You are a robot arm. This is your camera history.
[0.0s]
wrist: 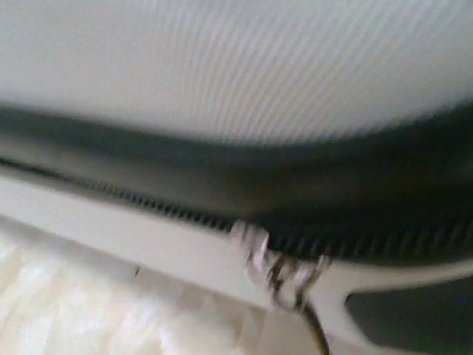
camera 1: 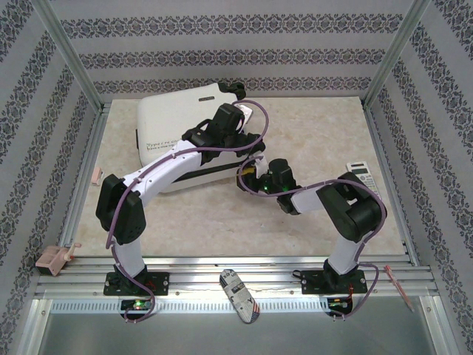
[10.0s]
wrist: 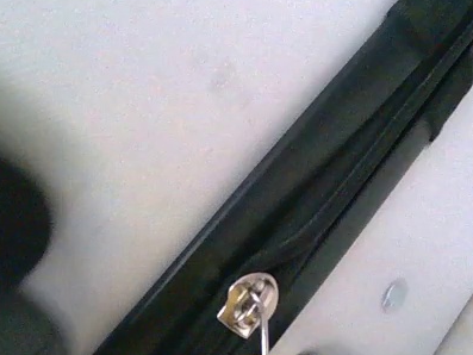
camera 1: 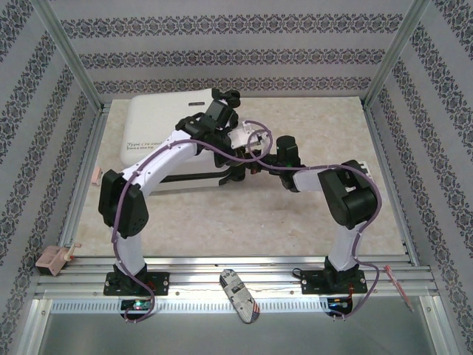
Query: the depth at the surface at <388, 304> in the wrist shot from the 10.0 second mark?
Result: Approximately 141 mm
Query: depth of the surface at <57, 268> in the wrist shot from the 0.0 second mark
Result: Approximately 255 mm
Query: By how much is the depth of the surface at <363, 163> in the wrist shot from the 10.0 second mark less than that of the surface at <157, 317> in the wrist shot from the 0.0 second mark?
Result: 96 mm
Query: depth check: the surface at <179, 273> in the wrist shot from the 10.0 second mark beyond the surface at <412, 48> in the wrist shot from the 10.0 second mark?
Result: No
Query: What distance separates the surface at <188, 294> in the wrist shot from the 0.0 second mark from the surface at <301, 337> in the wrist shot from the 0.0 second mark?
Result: Approximately 58 mm
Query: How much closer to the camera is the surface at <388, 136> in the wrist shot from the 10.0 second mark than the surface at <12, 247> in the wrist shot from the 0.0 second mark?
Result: 177 mm
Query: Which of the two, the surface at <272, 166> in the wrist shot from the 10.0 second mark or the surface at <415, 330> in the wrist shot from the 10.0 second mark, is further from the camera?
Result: The surface at <415, 330> in the wrist shot from the 10.0 second mark
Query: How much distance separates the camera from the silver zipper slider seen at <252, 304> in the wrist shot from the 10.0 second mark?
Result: Approximately 91 mm
